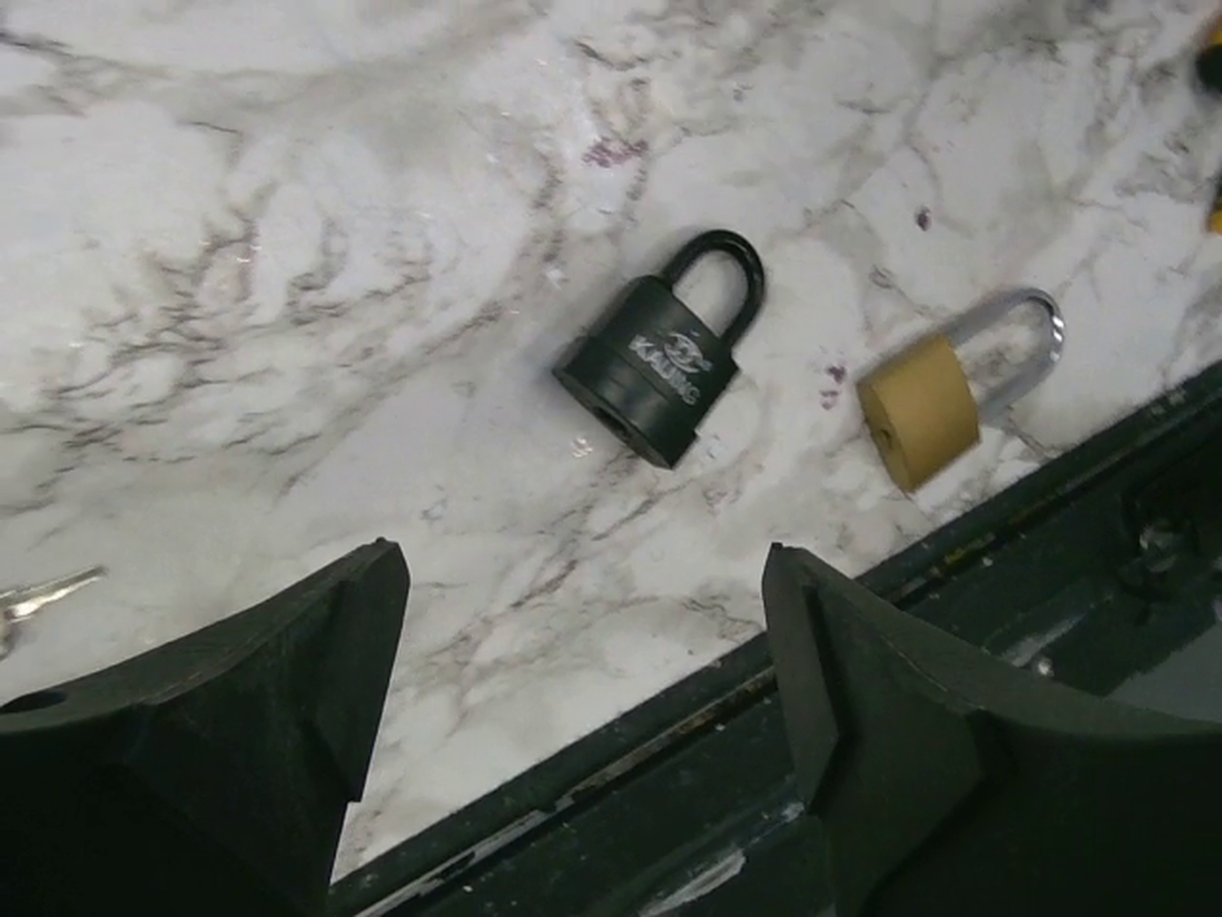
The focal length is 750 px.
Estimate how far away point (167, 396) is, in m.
0.234
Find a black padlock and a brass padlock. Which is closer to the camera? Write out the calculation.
Black padlock: pixel (646, 371), depth ≈ 26.2 cm
Brass padlock: pixel (923, 411), depth ≈ 32.2 cm
Compare the depths: 26.2 < 32.2
Answer: black padlock
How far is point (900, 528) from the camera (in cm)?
35.2
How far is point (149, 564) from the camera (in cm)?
24.0
